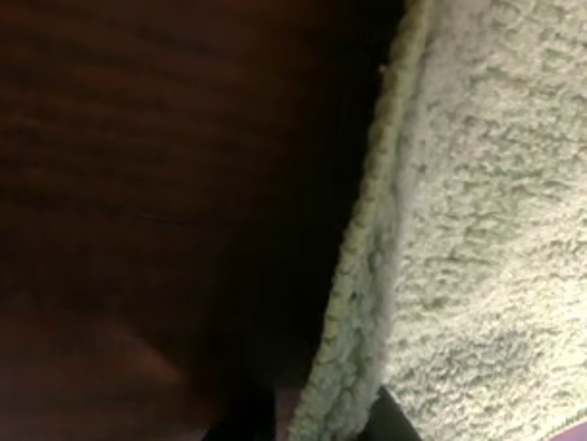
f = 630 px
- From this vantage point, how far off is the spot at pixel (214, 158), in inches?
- 2.8 in
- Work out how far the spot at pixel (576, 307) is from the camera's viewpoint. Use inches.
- 5.6 in
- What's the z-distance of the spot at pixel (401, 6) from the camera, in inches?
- 3.0 in
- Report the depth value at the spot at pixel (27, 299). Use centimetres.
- 6.8 cm
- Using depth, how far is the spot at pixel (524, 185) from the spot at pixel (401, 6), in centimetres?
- 4.4 cm
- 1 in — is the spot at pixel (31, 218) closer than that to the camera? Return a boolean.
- false
